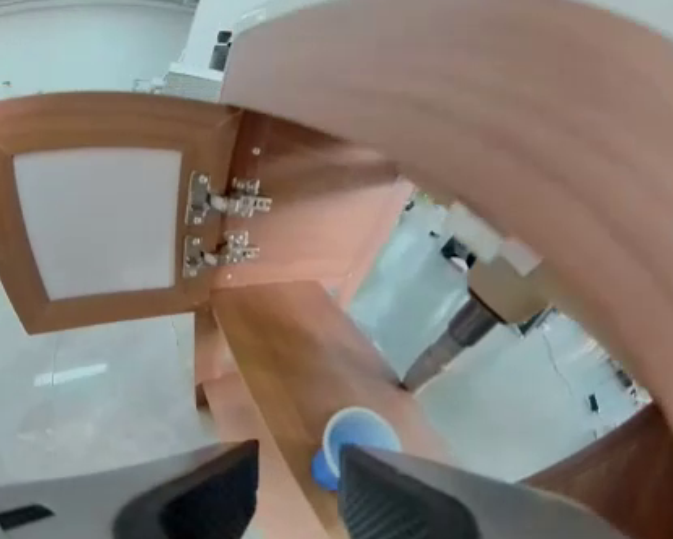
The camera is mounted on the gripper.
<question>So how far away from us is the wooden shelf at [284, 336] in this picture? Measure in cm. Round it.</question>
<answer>33</answer>
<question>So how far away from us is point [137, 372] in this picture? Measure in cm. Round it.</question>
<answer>50</answer>
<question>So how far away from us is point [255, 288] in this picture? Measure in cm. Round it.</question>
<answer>39</answer>
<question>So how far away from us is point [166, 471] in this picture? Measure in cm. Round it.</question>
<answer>4</answer>
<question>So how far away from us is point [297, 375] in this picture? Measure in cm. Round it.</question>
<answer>28</answer>
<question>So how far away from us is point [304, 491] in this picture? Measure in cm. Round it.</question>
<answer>17</answer>
